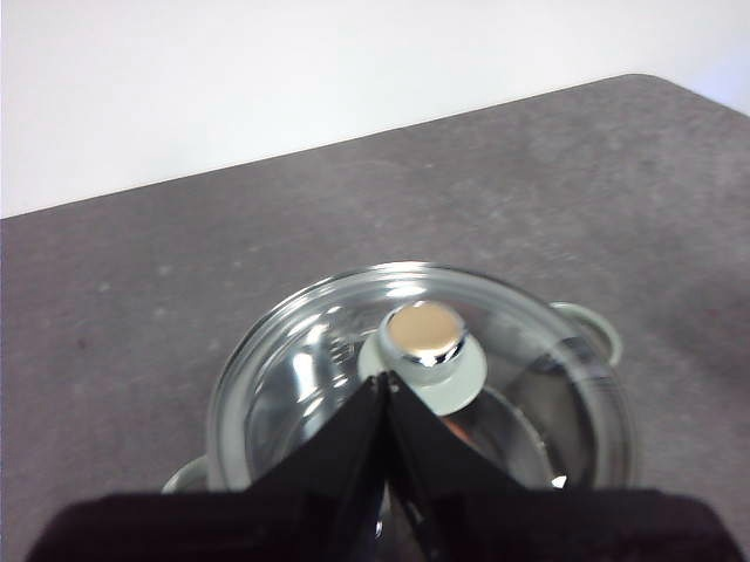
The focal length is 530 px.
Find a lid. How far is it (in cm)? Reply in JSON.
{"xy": [511, 375], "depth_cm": 39.3}
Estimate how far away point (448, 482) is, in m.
0.080
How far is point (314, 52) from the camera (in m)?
0.737
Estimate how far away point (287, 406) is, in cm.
35.5
